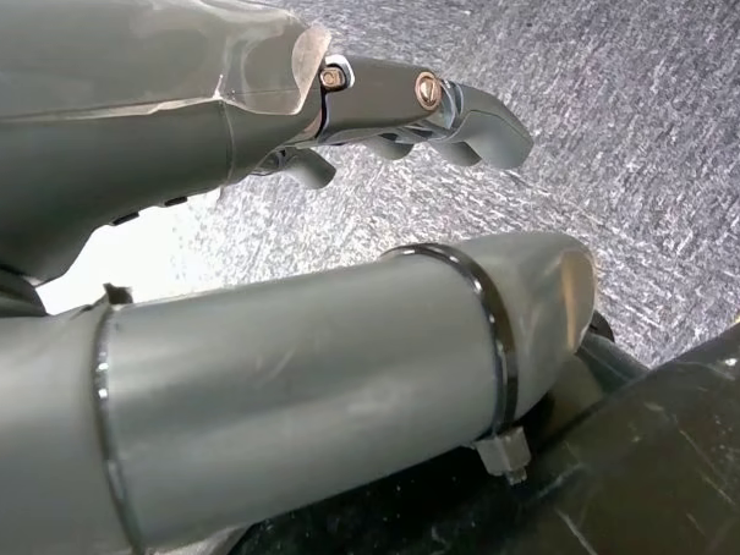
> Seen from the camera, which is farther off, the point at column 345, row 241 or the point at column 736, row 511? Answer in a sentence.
The point at column 345, row 241 lies farther out.
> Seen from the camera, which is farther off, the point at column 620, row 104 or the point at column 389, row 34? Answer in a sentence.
The point at column 389, row 34 lies farther out.
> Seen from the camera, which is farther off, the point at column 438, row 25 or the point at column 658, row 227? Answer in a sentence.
The point at column 438, row 25 lies farther out.
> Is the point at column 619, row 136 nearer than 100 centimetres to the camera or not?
Yes.
